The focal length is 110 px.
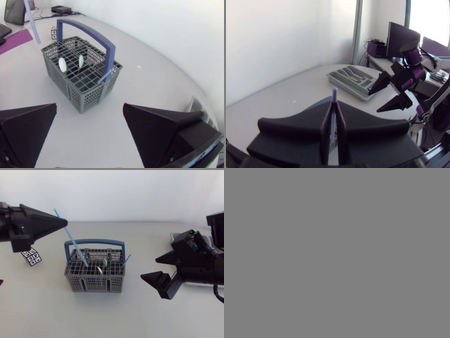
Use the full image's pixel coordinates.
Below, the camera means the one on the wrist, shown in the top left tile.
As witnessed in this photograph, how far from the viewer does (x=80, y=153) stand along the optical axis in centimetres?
23.8

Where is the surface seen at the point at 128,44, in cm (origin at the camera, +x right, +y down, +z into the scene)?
(10.8, -24.2, 64.4)

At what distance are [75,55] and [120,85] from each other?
0.209 m

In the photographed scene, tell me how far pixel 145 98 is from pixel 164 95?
0.360 feet

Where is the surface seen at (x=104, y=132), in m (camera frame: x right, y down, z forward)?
(-0.018, 0.140, 0.295)

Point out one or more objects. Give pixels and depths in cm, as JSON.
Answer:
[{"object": "basket", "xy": [81, 76], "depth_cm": 25.6}]

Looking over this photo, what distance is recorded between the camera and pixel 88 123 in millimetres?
300

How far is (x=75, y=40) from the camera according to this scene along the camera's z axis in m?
0.344

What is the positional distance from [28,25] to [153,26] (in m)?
0.959

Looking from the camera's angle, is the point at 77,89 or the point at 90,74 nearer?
the point at 77,89

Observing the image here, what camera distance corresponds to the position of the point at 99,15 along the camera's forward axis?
2.616 feet

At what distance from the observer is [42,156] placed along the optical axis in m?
0.198

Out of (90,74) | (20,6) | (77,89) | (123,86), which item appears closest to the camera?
(77,89)

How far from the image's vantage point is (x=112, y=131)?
30.3cm

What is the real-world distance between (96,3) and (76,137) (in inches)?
37.48

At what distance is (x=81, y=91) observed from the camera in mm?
218

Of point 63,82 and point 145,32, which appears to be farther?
point 145,32

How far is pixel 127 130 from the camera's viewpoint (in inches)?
12.37
